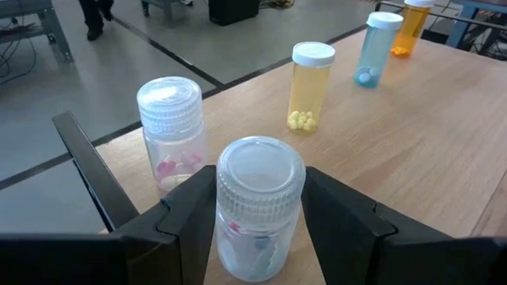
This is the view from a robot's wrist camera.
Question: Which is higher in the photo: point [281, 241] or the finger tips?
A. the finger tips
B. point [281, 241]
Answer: A

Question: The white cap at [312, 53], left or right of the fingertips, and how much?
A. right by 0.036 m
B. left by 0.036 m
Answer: A

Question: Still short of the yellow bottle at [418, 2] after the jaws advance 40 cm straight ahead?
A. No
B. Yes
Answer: A

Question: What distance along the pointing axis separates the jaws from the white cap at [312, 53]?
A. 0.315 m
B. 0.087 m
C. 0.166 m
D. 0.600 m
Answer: B

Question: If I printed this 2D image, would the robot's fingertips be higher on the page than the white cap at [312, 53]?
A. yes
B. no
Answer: B

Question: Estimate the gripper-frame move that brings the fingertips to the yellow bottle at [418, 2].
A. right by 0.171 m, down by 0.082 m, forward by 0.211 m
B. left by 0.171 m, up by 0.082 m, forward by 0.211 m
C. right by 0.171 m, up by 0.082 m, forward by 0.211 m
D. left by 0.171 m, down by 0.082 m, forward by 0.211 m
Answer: C

